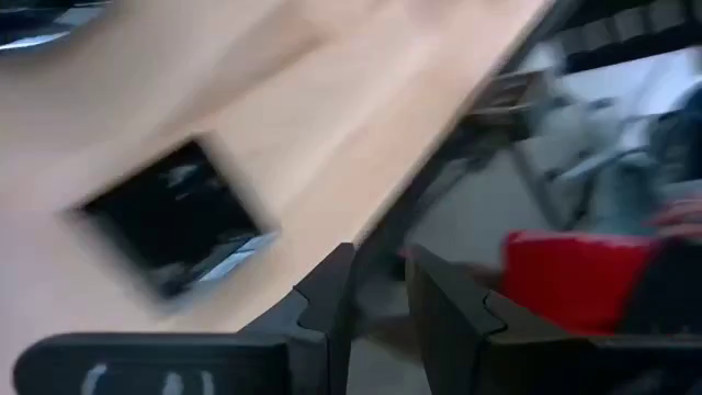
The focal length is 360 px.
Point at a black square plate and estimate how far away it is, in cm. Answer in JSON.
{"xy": [176, 219], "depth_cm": 16.6}
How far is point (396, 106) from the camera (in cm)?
24.4
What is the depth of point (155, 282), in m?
0.163
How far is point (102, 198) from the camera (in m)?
0.155
